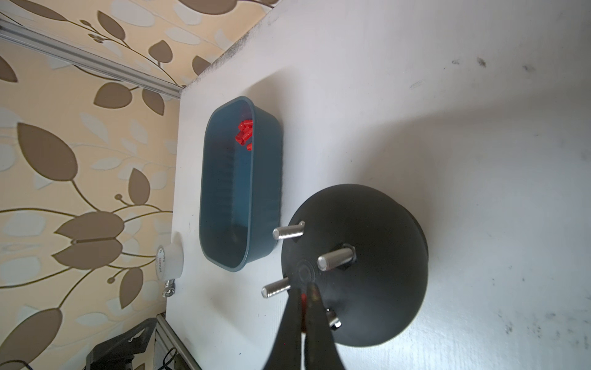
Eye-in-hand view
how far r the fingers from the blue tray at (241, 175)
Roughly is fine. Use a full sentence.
The distance from the fingertips to the blue tray at (241, 175) is 35 cm.

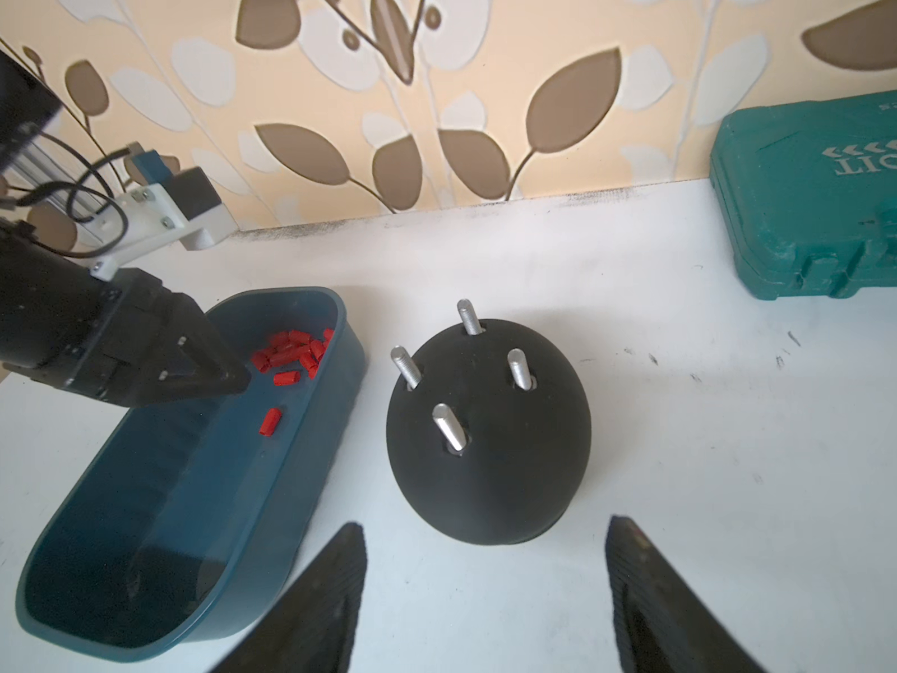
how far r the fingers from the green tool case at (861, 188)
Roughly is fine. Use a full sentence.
The distance from the fingertips to the green tool case at (861, 188) is 36 cm.

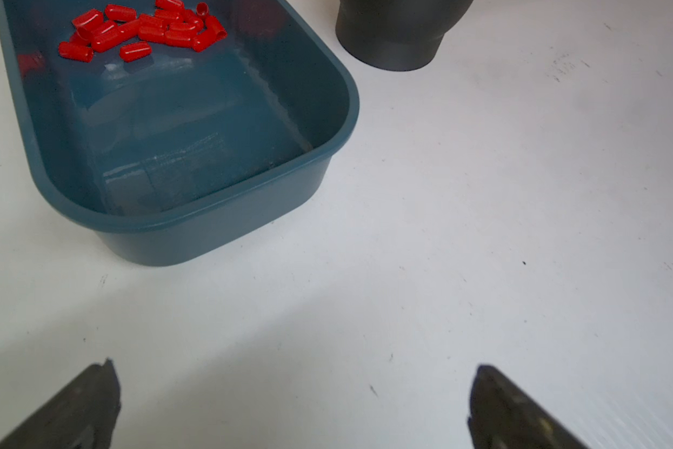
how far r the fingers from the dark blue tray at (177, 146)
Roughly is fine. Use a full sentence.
The distance from the fingertips to the dark blue tray at (177, 146) is 19 cm.

